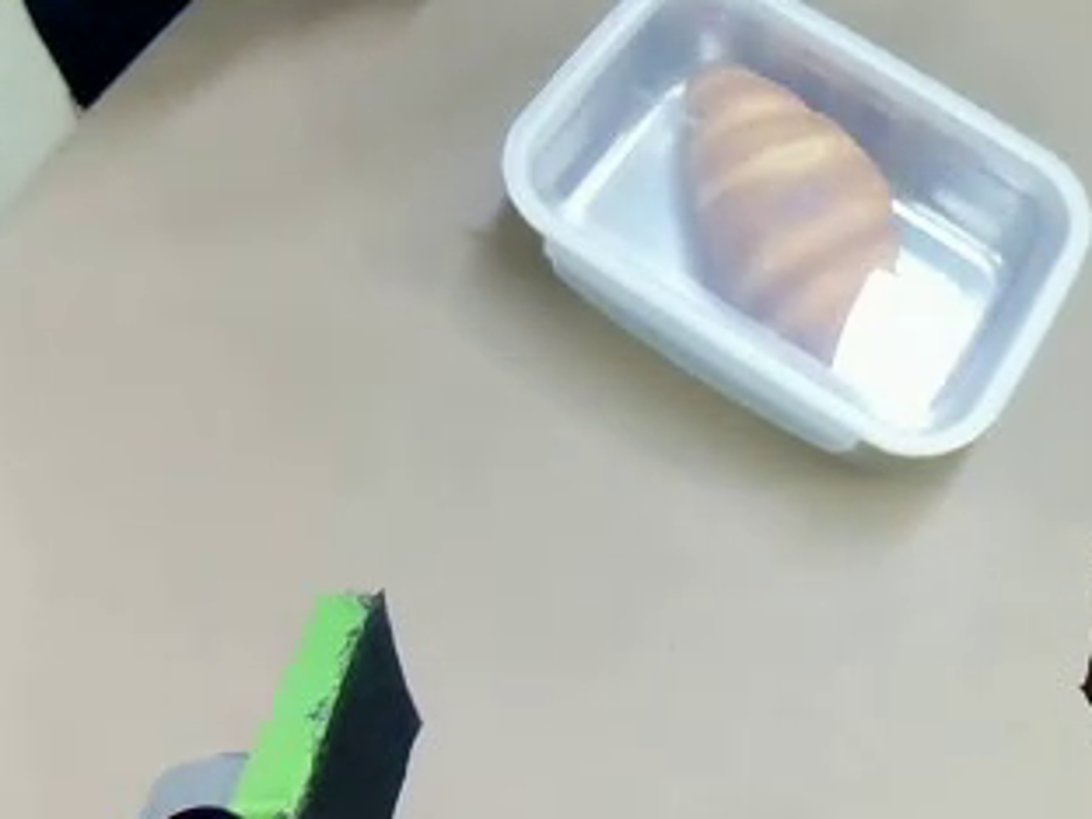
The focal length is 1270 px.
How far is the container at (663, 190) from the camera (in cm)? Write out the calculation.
Real size ≈ 19.5 cm
Opposite edges: (558, 72), (1031, 359)
Size in pixels = √((1031 − 558)² + (359 − 72)²) = 553 px
Distance = focal length × real size ÷ size in pixels = 1270 × 19.5 ÷ 553 = 44.8 cm
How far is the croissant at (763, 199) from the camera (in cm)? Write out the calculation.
Real size ≈ 8.5 cm
Opposite edges: (688, 150), (876, 272)
Size in pixels = √((876 − 688)² + (272 − 150)²) = 224 px
Distance = focal length × real size ÷ size in pixels = 1270 × 8.5 ÷ 224 = 48.2 cm
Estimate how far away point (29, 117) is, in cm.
148.5
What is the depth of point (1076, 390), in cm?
47.8
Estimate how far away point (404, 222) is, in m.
0.477
